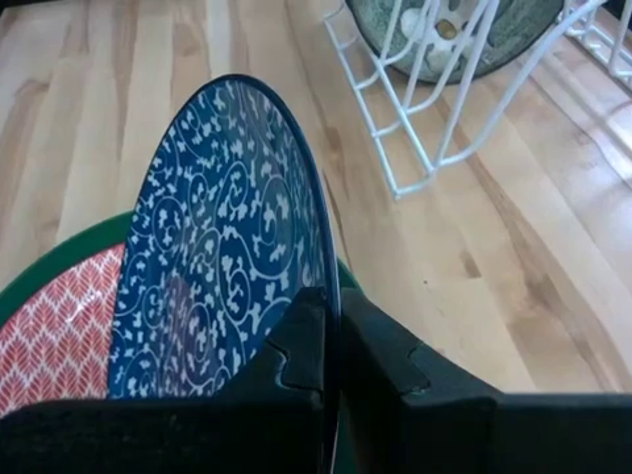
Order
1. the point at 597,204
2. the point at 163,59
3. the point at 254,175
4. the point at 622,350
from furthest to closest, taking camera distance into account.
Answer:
1. the point at 163,59
2. the point at 597,204
3. the point at 622,350
4. the point at 254,175

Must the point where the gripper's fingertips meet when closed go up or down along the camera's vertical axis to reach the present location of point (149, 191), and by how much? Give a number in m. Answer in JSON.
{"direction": "up", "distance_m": 0.040}

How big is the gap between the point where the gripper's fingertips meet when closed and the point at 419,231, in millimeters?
227

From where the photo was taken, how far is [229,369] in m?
0.153

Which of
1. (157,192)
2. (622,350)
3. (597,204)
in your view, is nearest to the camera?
(157,192)

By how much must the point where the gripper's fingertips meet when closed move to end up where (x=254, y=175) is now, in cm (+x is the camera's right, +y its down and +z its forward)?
(-3.0, -4.1, 4.9)

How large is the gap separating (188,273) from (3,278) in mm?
224

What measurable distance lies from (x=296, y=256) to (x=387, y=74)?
0.358 m

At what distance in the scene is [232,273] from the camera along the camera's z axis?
0.164 meters

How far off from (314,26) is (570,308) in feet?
1.315

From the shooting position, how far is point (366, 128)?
393 millimetres

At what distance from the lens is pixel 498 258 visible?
12.10 inches

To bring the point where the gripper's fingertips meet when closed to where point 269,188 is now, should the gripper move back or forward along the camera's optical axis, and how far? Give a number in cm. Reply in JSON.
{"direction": "forward", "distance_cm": 4.1}

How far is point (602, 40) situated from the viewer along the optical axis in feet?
1.479

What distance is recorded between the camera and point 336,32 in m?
0.488

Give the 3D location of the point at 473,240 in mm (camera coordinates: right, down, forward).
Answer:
(115, 2, 317)

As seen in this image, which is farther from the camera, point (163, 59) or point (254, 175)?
point (163, 59)

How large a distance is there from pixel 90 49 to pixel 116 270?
355mm

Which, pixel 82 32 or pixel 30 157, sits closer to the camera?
pixel 30 157

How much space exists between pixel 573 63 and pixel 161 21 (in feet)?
1.544

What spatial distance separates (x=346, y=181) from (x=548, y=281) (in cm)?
16.5

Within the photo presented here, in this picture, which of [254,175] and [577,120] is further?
[577,120]

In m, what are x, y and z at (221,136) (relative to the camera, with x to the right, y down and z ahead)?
(-0.039, -0.041, 0.176)

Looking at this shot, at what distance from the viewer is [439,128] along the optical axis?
15.30 inches

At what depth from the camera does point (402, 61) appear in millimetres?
410

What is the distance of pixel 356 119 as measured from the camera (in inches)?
15.79

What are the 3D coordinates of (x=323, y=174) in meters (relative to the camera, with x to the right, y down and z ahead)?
(0.006, -0.053, 0.365)
